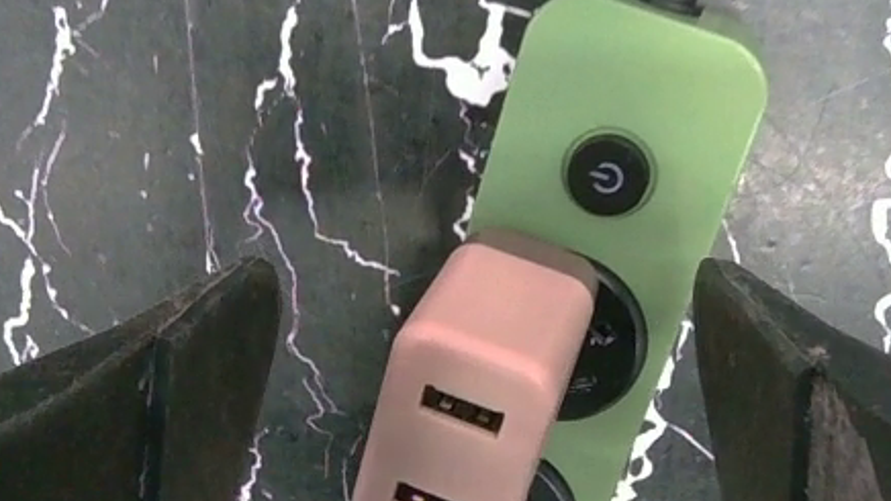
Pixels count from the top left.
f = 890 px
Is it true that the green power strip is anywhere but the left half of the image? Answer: yes
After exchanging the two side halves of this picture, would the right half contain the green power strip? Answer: no
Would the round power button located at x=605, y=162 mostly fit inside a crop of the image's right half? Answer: yes
